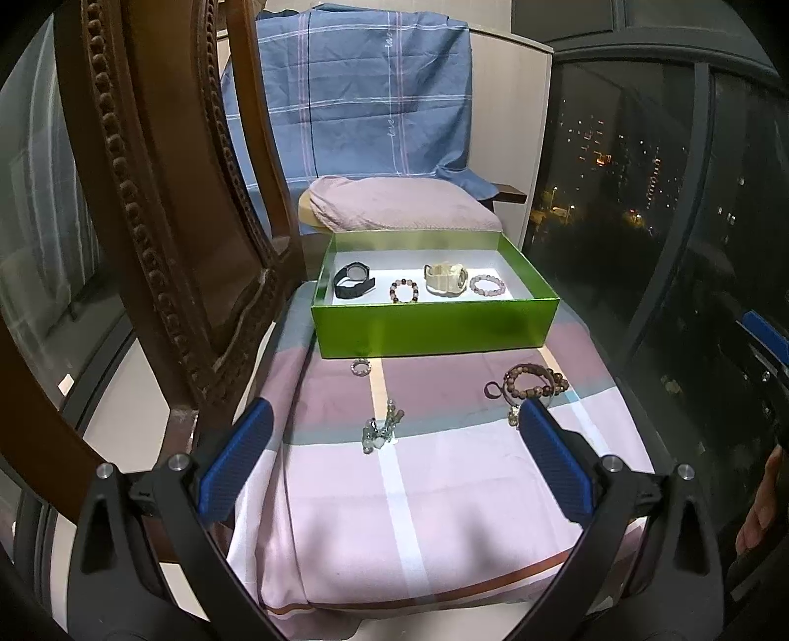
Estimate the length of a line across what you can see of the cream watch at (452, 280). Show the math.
Physical size ≈ 6.6 cm
Opposite edges: (425, 280), (468, 280)
Size in the image = 468 − 425 = 43 px
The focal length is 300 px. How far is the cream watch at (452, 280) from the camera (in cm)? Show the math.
Distance from the camera = focal length × physical size / size in the image = 300 × 6.6 / 43 = 46.0 cm
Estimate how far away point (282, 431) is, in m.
0.229
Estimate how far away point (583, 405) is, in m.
0.276
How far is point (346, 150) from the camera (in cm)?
95.8
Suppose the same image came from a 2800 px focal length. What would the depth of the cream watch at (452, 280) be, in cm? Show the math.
Distance from the camera = focal length × physical size / size in the image = 2800 × 6.6 / 43 = 429.8 cm
